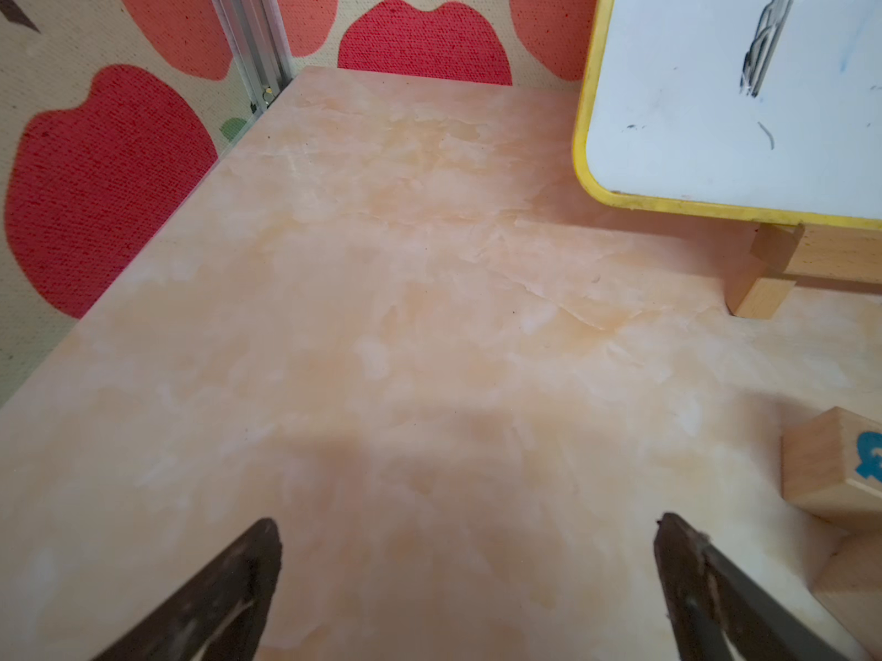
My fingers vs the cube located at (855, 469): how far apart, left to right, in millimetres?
Lining my fingers up with the cube located at (855, 469) takes a sideways move of 139 mm to the right.
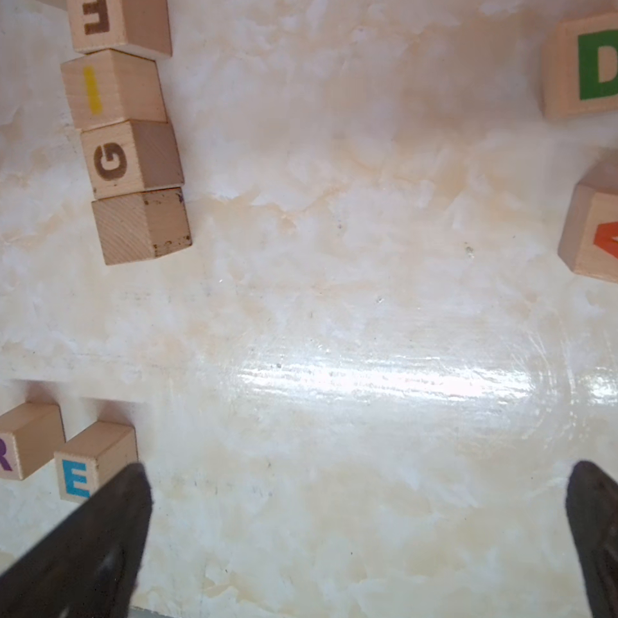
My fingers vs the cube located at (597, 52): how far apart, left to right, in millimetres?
Lining my fingers up with the cube located at (597, 52) takes a sideways move of 81 mm to the right.
